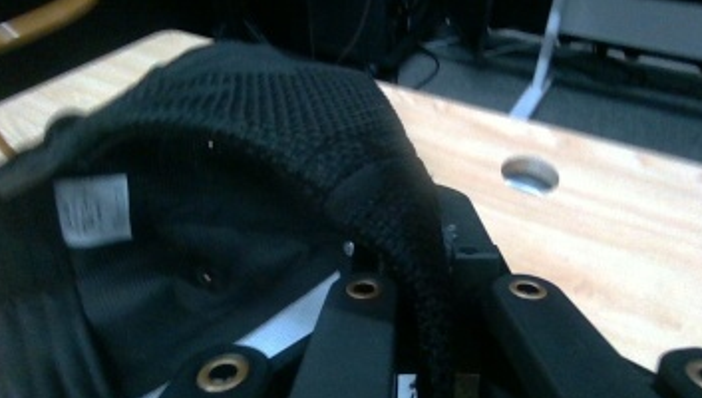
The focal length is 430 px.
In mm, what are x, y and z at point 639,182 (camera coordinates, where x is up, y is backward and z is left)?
(15, -361, -252)

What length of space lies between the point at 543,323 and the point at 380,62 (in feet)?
5.657

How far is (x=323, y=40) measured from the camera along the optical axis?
166.0 centimetres

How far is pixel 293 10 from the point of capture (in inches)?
58.25

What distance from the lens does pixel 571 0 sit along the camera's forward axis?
4.606ft

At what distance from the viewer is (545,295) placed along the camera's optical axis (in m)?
0.068

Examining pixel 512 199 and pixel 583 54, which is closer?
pixel 512 199

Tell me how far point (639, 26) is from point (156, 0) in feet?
4.985

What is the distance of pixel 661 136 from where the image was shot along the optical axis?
1.427 m

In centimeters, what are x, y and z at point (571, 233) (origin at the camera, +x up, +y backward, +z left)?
(-2.7, -32.2, -17.0)

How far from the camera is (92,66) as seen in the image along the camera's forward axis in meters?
0.575

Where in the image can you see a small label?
(94, 207)

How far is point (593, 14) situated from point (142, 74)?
144.0cm

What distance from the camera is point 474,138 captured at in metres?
0.421

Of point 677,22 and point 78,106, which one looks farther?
point 677,22

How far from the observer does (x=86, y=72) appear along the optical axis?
56.3 centimetres

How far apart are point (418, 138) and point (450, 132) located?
0.113ft

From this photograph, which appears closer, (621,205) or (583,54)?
(621,205)
